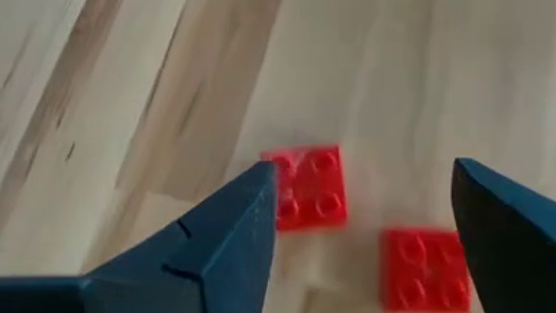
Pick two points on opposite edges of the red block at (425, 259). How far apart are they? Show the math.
Real size ≈ 3.1 cm
Endpoints: (425, 229), (425, 312)
Apparent size = 312 - 229 = 83 px
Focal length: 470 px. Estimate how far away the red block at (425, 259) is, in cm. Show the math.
Depth = focal length × real size / apparent size = 470 × 3.1 / 83 = 17.6 cm
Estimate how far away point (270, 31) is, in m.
0.219
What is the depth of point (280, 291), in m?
0.188
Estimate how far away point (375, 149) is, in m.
0.207
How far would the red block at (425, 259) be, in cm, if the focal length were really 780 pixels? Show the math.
Depth = focal length × real size / apparent size = 780 × 3.1 / 83 = 29.1 cm
